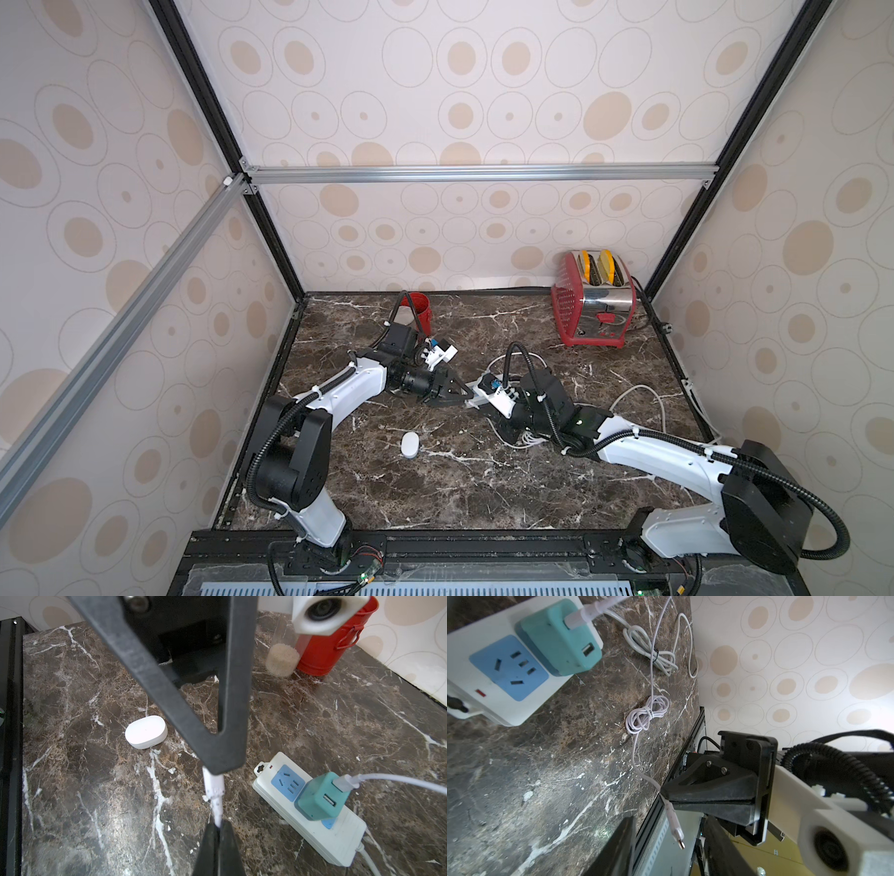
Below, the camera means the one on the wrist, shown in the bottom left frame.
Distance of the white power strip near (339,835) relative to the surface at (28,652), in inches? 24.9 inches
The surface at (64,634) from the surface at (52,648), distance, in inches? 1.9 inches
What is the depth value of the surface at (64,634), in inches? 14.6 inches
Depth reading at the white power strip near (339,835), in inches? 7.6 inches
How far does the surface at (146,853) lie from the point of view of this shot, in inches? 7.7 inches
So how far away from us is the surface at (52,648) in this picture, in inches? 13.7 inches
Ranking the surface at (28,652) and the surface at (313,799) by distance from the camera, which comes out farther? the surface at (28,652)
